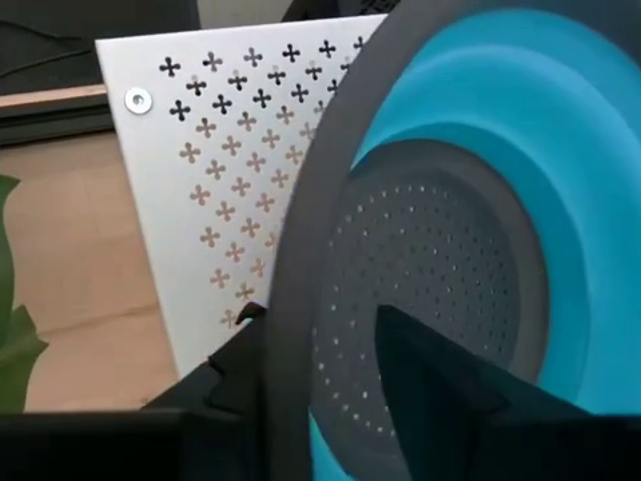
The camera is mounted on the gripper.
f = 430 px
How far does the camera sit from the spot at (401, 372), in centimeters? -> About 8.8 cm.
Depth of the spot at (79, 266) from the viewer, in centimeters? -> About 26.2 cm.
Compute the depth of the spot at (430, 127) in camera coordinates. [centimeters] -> About 15.8 cm.
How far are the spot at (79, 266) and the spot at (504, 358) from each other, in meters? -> About 0.244 m.
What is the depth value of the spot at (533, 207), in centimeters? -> About 18.8 cm.
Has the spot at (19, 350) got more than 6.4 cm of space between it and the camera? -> Yes.
